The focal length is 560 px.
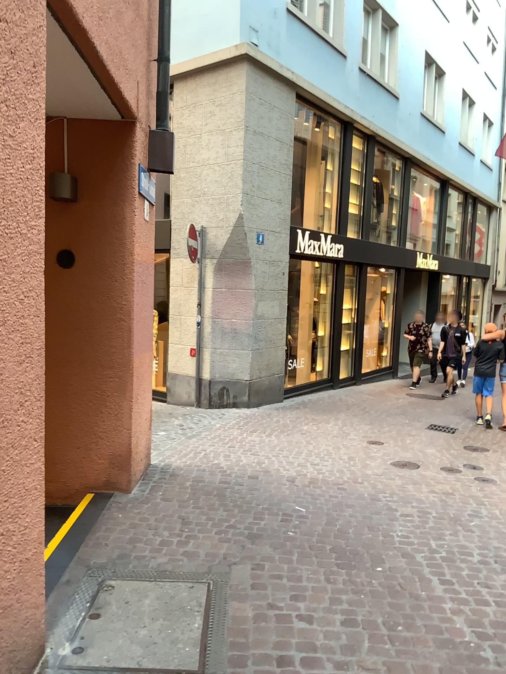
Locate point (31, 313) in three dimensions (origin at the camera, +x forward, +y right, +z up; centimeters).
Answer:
(193, -76, 6)

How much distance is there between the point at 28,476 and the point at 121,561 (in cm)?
138

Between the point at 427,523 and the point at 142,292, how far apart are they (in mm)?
2759

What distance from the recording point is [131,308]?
4.33 m

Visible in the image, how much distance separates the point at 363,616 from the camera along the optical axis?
2.65 meters

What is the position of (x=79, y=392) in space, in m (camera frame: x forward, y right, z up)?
(4.14, -1.28, -0.46)

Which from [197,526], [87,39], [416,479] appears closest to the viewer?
[87,39]

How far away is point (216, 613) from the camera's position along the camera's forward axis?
2615mm

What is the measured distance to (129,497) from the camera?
4.12m

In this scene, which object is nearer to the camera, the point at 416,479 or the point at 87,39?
the point at 87,39

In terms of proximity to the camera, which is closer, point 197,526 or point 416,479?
point 197,526

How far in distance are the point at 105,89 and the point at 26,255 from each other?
5.88 ft

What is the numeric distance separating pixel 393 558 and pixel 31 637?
6.72 ft

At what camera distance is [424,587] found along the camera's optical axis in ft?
9.75

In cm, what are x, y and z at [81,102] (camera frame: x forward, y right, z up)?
(357, -108, 145)

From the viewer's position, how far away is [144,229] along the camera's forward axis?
14.5 ft

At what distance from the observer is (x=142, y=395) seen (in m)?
4.74

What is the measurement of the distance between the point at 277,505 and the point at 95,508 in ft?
4.24

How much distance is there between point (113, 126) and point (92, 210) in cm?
62

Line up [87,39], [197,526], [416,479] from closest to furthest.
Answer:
[87,39]
[197,526]
[416,479]

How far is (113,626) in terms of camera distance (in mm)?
2469

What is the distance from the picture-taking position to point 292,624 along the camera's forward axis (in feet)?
8.40
